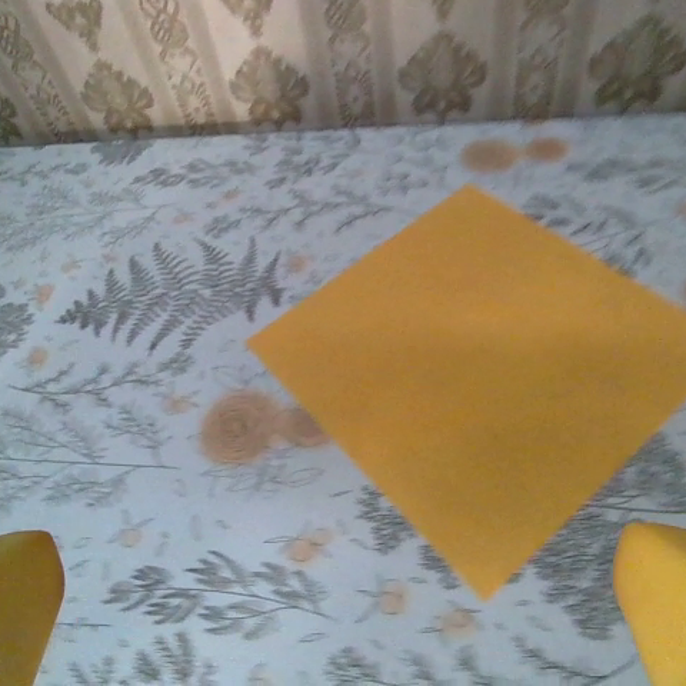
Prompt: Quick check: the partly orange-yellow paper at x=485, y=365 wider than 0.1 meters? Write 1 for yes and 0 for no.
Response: 1

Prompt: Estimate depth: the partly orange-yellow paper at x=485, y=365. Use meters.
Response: Approximately 0.311 meters.

